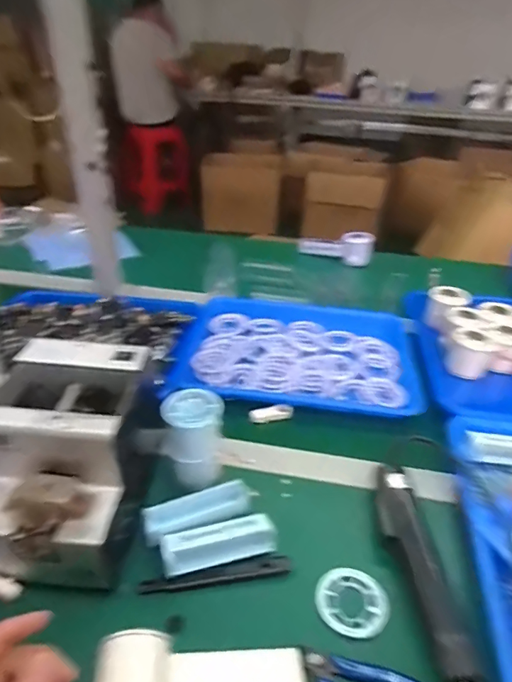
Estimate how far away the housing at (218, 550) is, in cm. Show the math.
Edges: (161, 558), (276, 530)
Actual span: about 11.3 cm
Apparent span = sqrt((276 - 161)^2 + (558 - 530)^2) = 118 px
Focal length: about 460 px
Distance = focal length * actual span / apparent span = 460 * 11.3 / 118 = 44.1 cm
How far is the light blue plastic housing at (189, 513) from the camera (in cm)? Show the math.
Edges: (143, 529), (250, 494)
Actual span: about 11.3 cm
Apparent span = sqrt((250 - 143)^2 + (529 - 494)^2) = 113 px
Distance = focal length * actual span / apparent span = 460 * 11.3 / 113 = 46.0 cm
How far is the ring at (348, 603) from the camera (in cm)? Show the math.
Edges: (314, 603), (389, 603)
Actual span: about 6.8 cm
Apparent span = 389 - 314 = 75 px
Distance = focal length * actual span / apparent span = 460 * 6.8 / 75 = 41.7 cm
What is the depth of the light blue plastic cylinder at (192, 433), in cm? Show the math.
Edges: (193, 388), (193, 489)
Actual span: about 10.9 cm
Apparent span = 489 - 388 = 101 px
Distance = focal length * actual span / apparent span = 460 * 10.9 / 101 = 49.6 cm
